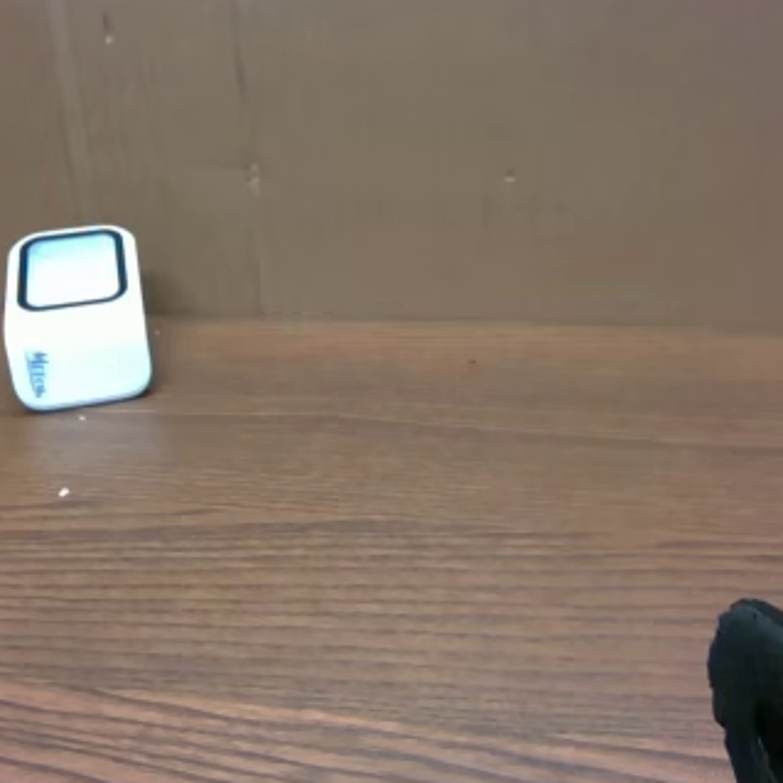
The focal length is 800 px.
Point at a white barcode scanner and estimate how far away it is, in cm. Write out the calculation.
Location: (79, 362)
Opposite edges: (3, 326), (144, 308)
Apparent size = √((144 - 3)² + (326 - 308)²) = 142 px
Actual size ≈ 8.9 cm
Depth = focal length × actual size / apparent size = 800 × 8.9 / 142 = 50.1 cm
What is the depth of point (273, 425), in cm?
49.7
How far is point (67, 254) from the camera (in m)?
0.561
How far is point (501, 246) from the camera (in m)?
0.599
